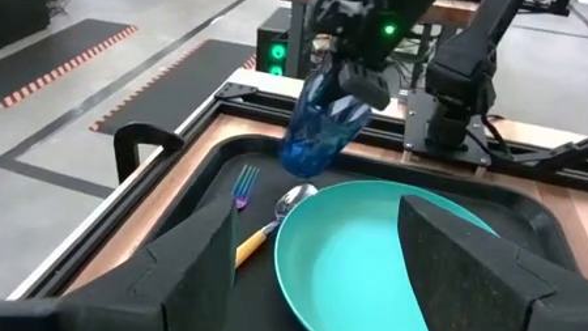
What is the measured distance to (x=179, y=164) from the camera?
58.5cm

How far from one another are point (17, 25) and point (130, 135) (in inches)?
126.72

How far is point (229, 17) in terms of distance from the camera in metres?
3.746

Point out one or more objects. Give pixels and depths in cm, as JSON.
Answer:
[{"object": "tray", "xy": [207, 172], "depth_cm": 55.7}, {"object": "cup", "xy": [324, 132], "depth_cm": 48.2}, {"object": "fork", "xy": [245, 182], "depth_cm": 55.8}]

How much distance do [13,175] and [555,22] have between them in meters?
4.921

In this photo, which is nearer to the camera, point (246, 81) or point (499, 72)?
point (246, 81)

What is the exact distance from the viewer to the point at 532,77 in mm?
3130

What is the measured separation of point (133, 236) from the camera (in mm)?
474

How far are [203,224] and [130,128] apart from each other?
53.9 cm

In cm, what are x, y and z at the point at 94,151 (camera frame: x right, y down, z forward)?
(-97.4, -7.1, 203.5)

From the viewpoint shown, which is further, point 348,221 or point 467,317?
point 348,221

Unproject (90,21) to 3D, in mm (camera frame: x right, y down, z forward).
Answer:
(-1717, -1212, 3450)

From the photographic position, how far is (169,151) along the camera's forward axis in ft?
1.915

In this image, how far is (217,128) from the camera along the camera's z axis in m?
0.667

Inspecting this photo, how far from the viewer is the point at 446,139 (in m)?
0.635

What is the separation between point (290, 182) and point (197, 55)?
8.853ft

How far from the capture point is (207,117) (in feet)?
2.205

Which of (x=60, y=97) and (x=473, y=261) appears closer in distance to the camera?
(x=473, y=261)
